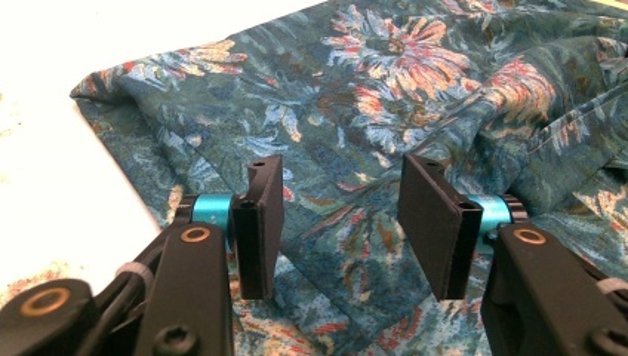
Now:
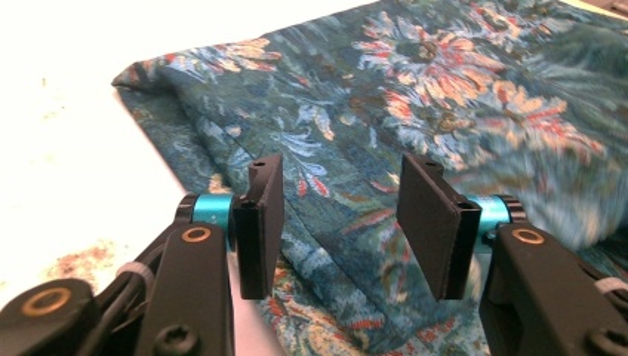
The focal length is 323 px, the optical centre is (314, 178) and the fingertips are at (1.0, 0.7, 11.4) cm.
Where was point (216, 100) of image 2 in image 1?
[176, 108]
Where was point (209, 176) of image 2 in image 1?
[169, 188]
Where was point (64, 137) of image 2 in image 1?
[20, 154]
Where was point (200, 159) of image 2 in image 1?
[161, 171]
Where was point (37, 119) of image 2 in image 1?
out of view
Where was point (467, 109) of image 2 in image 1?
[437, 102]
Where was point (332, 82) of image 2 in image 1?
[301, 81]
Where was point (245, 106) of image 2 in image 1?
[208, 111]
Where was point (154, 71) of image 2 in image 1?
[111, 82]
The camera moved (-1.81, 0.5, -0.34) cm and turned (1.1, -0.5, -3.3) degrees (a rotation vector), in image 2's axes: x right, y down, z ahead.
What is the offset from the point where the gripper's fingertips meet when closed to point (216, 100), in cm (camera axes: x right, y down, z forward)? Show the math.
Match in image 1: (176, 108)
Lens distortion: small
Without the rotation = (176, 108) rotated by (-1.1, 0.5, 3.3) degrees = (184, 107)
Disparity in x = 184 - 216 = -32 px
Pixels from centre = 184 - 314 = -130 px
Depth = (focal length * move right - pixels from centre * move ahead) / disparity = (323 * (-1.81) - (-130) * (-0.34)) / (-32) = (-584.63 - 44.2) / (-32) = -628.83 / (-32) = 19.7 cm
Right of the camera = (x - centre x) * depth / focal length = (216 - 314) * 19.7 / 323 = -6.0 cm
Down from the camera = (y - centre y) * depth / focal length = (100 - 178) * 19.7 / 323 = -4.8 cm
Offset = (right, down, depth) - fingertips = (-6.0, -4.8, 19.7) - (1.0, 0.7, 11.4) = (-7.0, -5.5, 8.3) cm
If I closed now, would that point be between the fingertips? no
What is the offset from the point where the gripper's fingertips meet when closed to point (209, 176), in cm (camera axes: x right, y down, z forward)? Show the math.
Match in image 1: (169, 188)
Lens distortion: small
Without the rotation = (169, 188) rotated by (-1.1, 0.5, 3.3) degrees = (172, 186)
Disparity in x = 172 - 209 = -37 px
Pixels from centre = 172 - 314 = -142 px
Depth = (focal length * move right - pixels from centre * move ahead) / disparity = (323 * (-1.81) - (-142) * (-0.34)) / (-37) = (-584.63 - 48.28) / (-37) = -632.91 / (-37) = 17.1 cm
Right of the camera = (x - centre x) * depth / focal length = (209 - 314) * 17.1 / 323 = -5.6 cm
Down from the camera = (y - centre y) * depth / focal length = (176 - 178) * 17.1 / 323 = -0.1 cm
Offset = (right, down, depth) - fingertips = (-5.6, -0.1, 17.1) - (1.0, 0.7, 11.4) = (-6.6, -0.8, 5.7) cm
If I closed now, would that point be between the fingertips? no
